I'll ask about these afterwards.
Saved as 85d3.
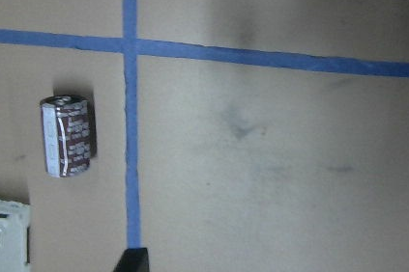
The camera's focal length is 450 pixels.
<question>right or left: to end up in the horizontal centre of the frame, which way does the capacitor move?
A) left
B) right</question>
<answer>B</answer>
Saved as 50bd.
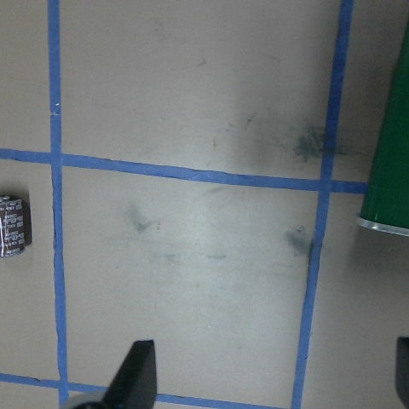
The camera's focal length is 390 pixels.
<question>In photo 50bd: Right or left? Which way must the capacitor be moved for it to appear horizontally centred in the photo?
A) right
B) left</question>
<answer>A</answer>
